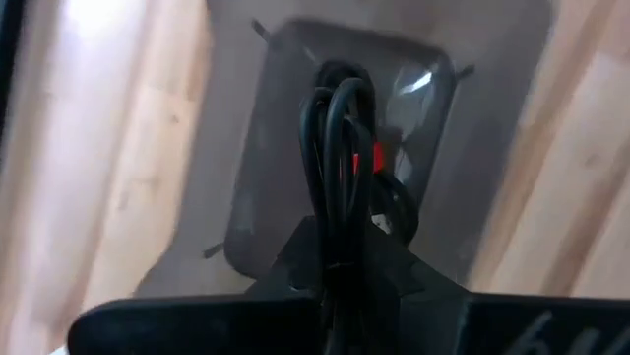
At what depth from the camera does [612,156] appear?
0.17 m

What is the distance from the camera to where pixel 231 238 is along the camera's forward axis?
0.714ft

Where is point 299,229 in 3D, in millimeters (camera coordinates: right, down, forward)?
(-5, 15, 97)

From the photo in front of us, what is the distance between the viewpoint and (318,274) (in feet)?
0.23

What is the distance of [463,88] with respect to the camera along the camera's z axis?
18.5 cm

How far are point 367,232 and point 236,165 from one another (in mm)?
139

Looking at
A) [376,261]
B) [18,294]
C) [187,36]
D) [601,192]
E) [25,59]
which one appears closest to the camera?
[376,261]

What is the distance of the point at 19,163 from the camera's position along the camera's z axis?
23.6 cm

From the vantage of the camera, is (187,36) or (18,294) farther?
(18,294)

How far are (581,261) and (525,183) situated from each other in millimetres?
56

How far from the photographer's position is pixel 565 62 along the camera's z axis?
17.5 cm

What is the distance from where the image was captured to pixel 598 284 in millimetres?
184

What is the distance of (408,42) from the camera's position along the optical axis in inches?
7.36

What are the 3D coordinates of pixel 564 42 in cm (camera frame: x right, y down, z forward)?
(13.6, -7.6, 17.4)

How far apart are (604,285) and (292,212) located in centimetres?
18.9

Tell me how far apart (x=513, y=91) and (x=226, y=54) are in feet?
0.57

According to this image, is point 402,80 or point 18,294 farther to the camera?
point 18,294
